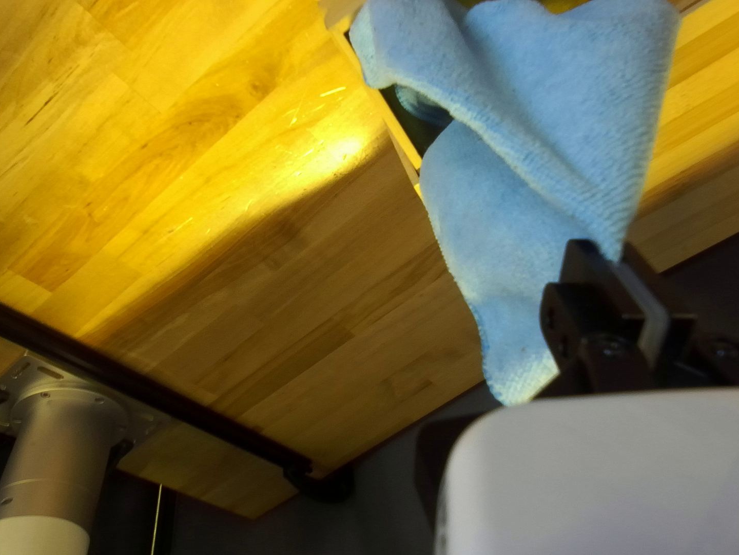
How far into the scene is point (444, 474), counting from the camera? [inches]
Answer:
2.9
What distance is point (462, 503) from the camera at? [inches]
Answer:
2.6
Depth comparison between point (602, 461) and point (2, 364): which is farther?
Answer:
point (2, 364)
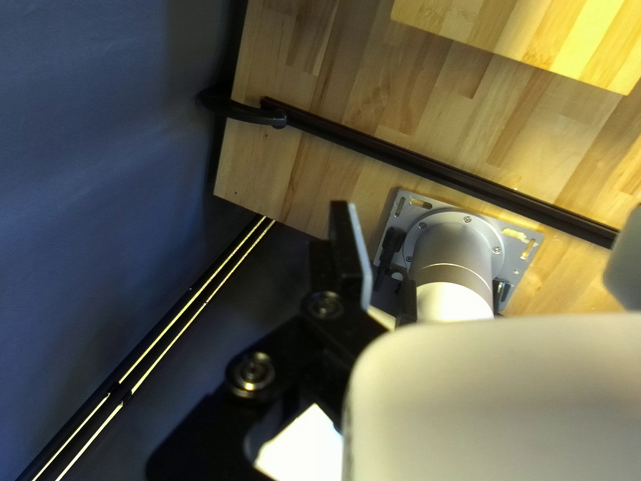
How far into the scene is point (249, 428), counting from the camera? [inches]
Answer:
3.4
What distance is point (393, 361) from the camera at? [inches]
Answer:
2.9
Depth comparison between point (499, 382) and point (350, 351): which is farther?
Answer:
point (350, 351)
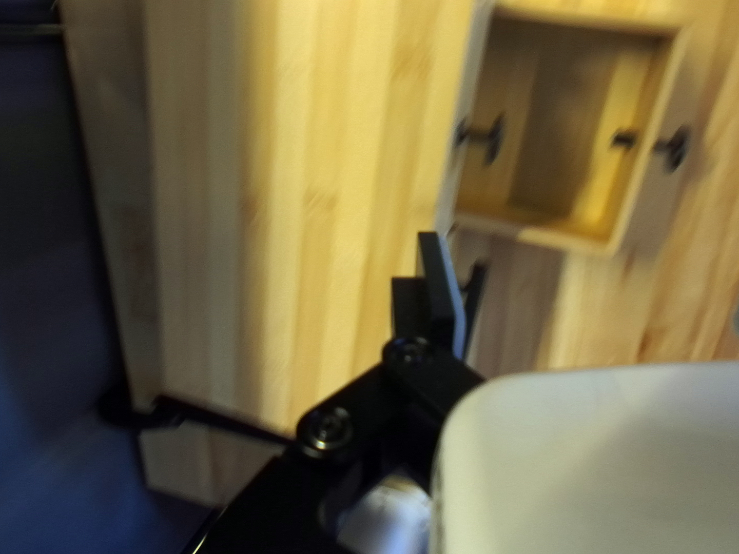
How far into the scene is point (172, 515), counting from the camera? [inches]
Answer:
34.7
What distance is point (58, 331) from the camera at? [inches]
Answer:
24.0
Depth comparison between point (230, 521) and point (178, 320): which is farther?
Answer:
point (178, 320)
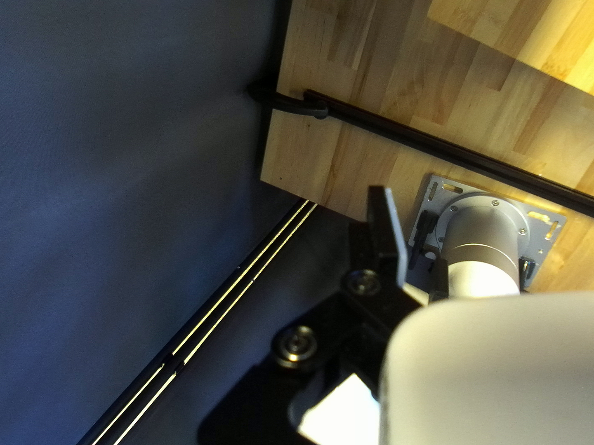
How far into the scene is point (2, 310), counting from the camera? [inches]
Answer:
14.9
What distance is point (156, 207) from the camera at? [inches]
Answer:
20.6
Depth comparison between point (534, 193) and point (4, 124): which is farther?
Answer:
point (534, 193)
